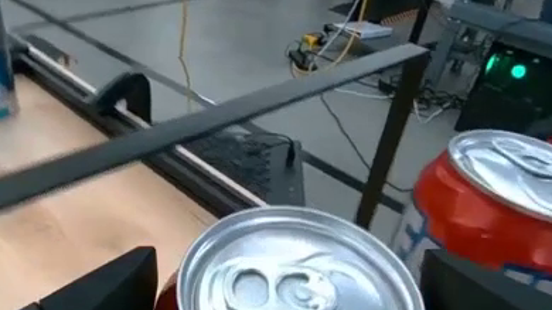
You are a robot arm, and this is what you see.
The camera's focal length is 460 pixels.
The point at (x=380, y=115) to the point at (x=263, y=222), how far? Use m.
~2.484 m

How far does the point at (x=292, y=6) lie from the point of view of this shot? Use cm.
Roughly 406.5 cm from the viewpoint.

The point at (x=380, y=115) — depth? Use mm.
Looks like 2520 mm.

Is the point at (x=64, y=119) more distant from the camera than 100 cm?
No.

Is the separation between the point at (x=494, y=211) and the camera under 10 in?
Yes.

